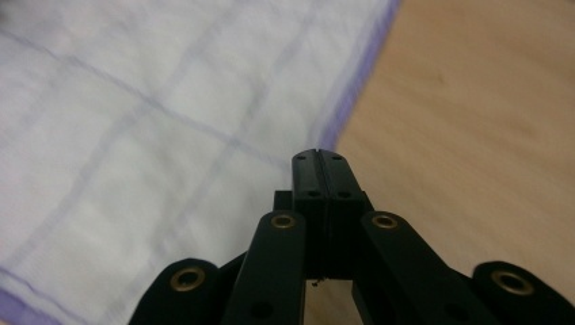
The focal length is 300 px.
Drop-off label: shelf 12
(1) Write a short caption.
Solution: A black gripper hovers over a white cloth with purple lines on a wooden surface.
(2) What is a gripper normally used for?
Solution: Grasping and moving objects
(3) the depth at point x=318, y=98?
Solution: 0.150 m
(4) Say the depth of point x=18, y=309.
Solution: 0.098 m
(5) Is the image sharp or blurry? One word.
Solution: Blurry
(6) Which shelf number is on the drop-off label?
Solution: The drop-off label says shelf 12.
